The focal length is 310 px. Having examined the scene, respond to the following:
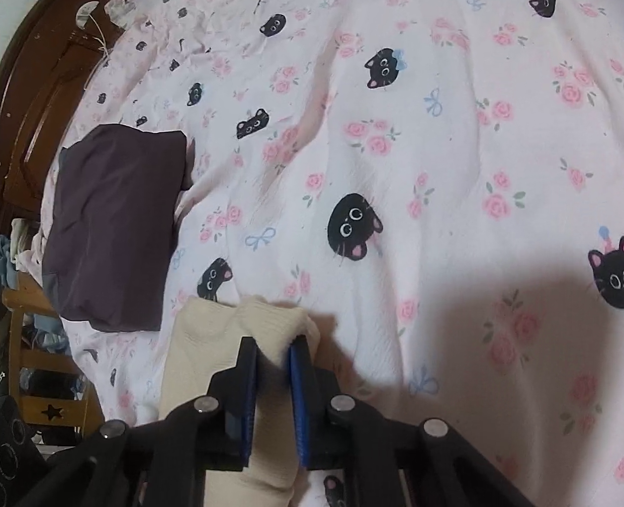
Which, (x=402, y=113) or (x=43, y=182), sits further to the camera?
(x=43, y=182)

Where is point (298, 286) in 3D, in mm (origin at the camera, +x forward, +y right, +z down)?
(153, -7, 17)

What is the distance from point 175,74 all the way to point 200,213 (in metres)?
0.320

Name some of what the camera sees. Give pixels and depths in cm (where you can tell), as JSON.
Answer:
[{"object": "purple cloth", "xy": [116, 228], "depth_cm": 21.6}, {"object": "cream garment", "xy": [201, 358], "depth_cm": 14.5}, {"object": "wooden headboard", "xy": [31, 95]}]

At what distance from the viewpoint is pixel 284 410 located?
0.370ft

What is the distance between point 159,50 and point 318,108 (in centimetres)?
72.5

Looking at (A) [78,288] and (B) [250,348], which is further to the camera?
(A) [78,288]

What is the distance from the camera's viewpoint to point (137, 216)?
0.226 metres

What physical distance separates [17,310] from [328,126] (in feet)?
2.482

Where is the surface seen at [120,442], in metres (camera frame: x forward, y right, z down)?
(0.055, -0.047, 0.048)

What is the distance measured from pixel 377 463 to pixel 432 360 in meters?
0.058

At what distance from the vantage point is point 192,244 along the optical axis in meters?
0.231

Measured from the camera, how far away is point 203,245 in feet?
0.736

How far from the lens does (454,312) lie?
107 millimetres

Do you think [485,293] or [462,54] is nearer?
[485,293]

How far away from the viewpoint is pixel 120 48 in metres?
0.597

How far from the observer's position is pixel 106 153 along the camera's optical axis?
0.220 m

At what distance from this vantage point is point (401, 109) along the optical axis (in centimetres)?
15.3
